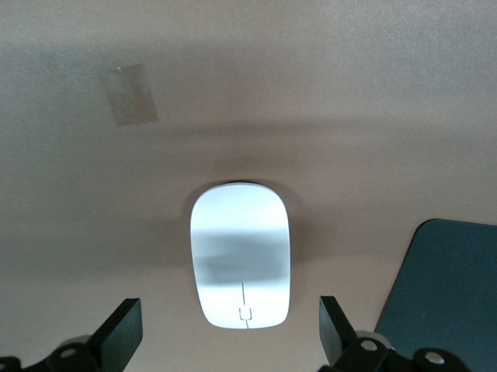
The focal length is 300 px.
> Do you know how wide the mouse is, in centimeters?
Around 5.9 centimeters
